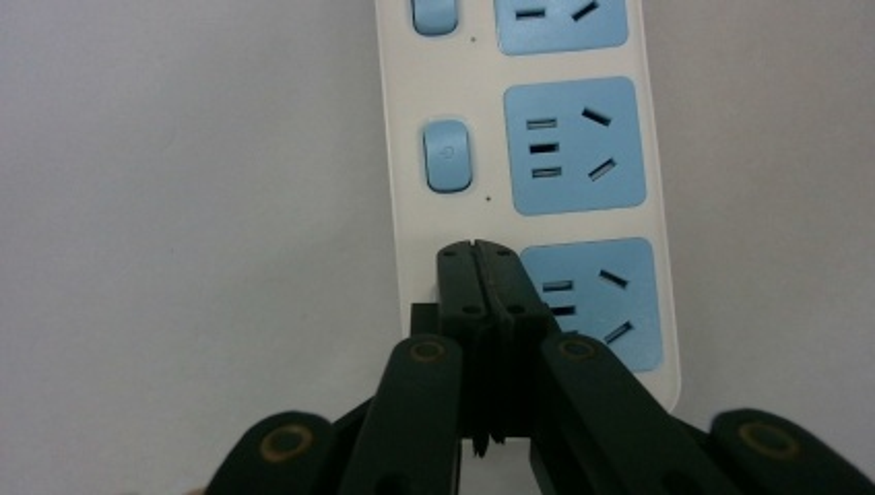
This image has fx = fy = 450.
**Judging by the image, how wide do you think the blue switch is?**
approx. 1.1 cm

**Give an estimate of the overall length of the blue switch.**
approx. 1.8 cm

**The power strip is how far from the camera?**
approx. 11.7 cm

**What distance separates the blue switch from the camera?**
approx. 11.6 cm

